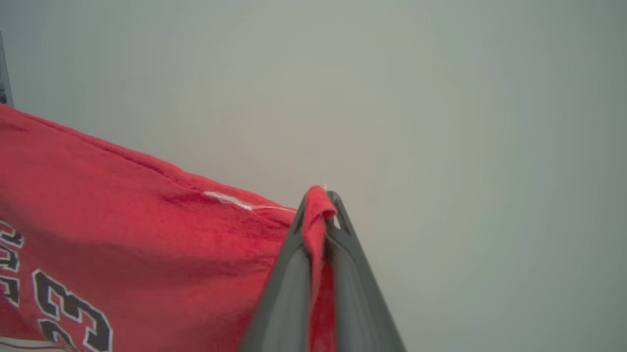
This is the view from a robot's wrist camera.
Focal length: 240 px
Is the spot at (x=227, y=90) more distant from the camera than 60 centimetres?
no

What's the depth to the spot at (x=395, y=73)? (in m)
Roughly 0.336 metres from the viewpoint.

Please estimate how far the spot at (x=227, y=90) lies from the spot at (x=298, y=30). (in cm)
About 14.9 centimetres apart.

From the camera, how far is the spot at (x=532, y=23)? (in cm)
The camera is 29.5 centimetres from the spot at (x=532, y=23).

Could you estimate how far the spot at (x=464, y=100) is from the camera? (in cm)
32.4 centimetres.

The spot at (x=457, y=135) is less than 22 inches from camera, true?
yes

